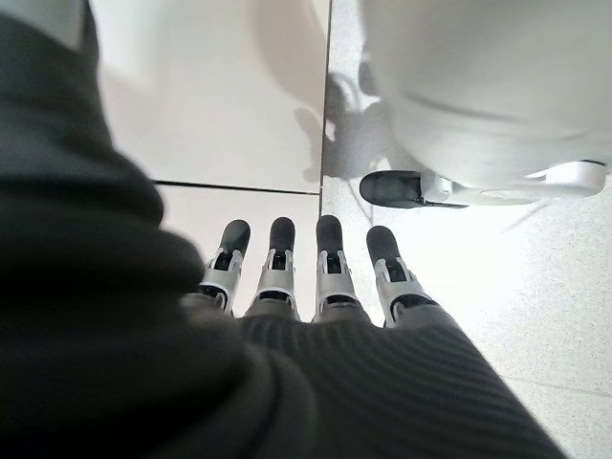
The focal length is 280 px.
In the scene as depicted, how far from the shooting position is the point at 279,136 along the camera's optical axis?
0.330 meters

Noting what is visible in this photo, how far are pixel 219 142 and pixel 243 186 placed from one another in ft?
0.167

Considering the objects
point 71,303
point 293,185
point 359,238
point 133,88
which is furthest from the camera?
point 359,238

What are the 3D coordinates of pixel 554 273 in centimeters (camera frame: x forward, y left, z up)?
(42.3, -40.8, -6.2)

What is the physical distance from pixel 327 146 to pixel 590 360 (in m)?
0.532

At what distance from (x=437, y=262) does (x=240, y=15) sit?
45.5 cm

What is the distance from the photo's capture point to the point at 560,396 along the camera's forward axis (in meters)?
0.431

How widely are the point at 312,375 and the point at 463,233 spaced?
50.6cm

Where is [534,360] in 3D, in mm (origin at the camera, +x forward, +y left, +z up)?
(443, -396, -202)

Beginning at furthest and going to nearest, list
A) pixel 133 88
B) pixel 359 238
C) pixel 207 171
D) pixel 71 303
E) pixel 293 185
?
pixel 359 238, pixel 293 185, pixel 207 171, pixel 133 88, pixel 71 303

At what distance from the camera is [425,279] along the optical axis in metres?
0.499

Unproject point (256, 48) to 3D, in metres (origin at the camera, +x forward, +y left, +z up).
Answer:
(0.268, 0.023, 0.172)

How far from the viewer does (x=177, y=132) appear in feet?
0.615

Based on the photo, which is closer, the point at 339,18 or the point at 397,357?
the point at 397,357

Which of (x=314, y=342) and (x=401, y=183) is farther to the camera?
(x=401, y=183)

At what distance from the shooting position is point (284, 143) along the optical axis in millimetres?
344

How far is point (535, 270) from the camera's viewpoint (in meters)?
0.433

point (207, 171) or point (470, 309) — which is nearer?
point (207, 171)

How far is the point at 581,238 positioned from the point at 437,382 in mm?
534

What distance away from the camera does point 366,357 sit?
6.1 cm

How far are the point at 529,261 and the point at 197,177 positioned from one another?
0.503 meters

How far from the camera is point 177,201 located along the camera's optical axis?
7.60 inches

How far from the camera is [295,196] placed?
0.387 meters
